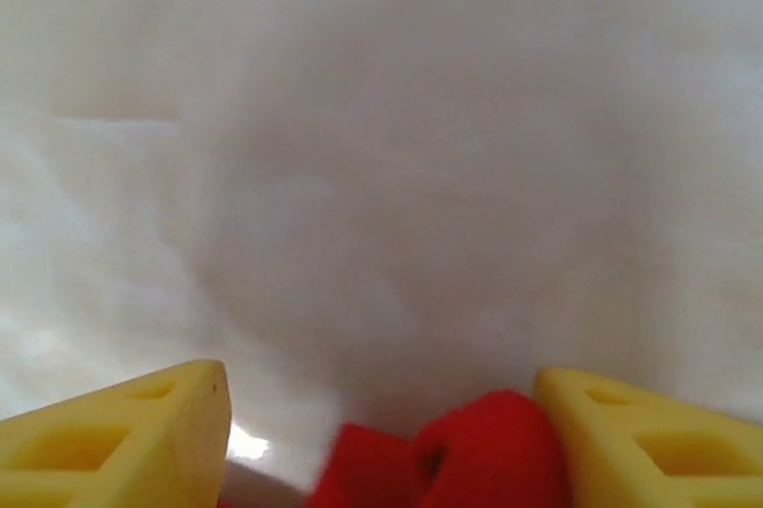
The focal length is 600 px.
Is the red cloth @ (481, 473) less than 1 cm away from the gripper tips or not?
nope
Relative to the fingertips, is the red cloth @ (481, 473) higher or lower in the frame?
lower
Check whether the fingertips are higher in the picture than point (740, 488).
yep
